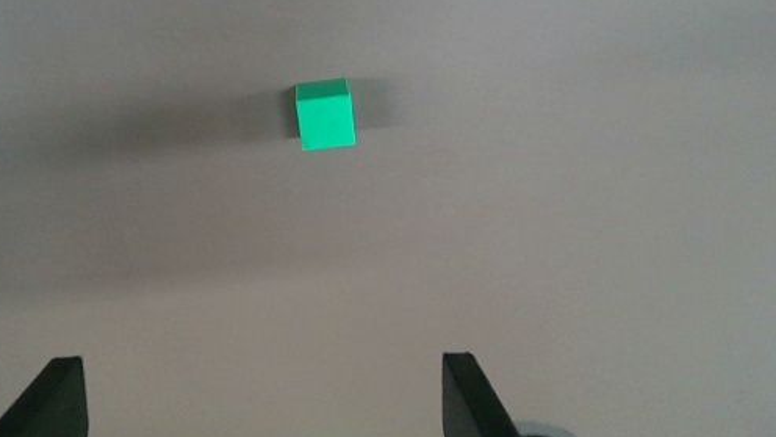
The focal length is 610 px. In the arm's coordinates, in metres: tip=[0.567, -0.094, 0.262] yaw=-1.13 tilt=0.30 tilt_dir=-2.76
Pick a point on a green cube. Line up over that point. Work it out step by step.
Green cube: at (324, 104)
Going straight down, the gripper lands at: (291, 75)
Offset right in the picture ≈ 0.022 m
Offset up in the picture ≈ -0.008 m
Picture right, in the arm's axes = (cos(yaw), sin(yaw)) = (cos(-1.13), sin(-1.13)) = (0.427, -0.904)
Picture up, in the arm's axes = (-sin(yaw), cos(yaw)) = (0.904, 0.427)
Move = offset right × picture right + offset up × picture up = 0.022 × (0.427, -0.904) + (-0.008) × (0.904, 0.427) = (0.002, -0.023) m
Target = tip + move = (0.567, -0.094) + (0.002, -0.023) = (0.569, -0.117) m
Distance to move = √(0.002² + (-0.023)²) = 0.023 m
Lined up before moving (within 0.02 m)? 0.023 ≥ 0.02, so no
